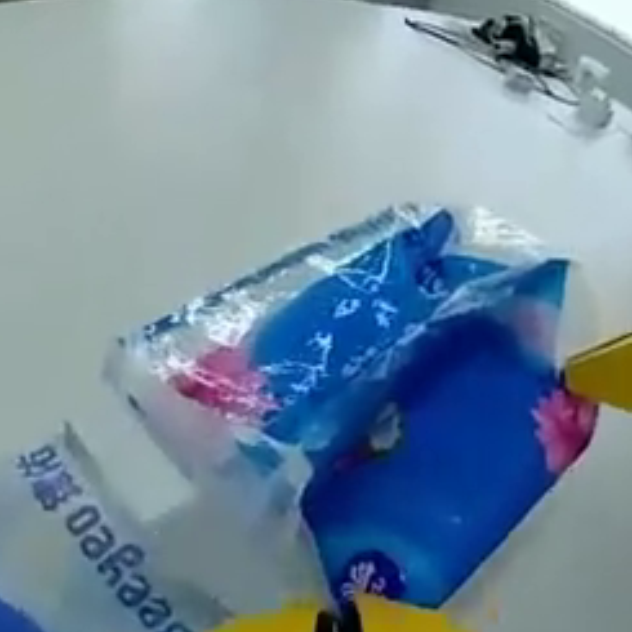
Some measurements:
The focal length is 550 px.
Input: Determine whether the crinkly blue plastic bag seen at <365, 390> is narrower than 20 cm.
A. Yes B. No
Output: A
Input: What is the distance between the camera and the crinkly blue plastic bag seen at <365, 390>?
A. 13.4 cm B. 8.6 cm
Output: A
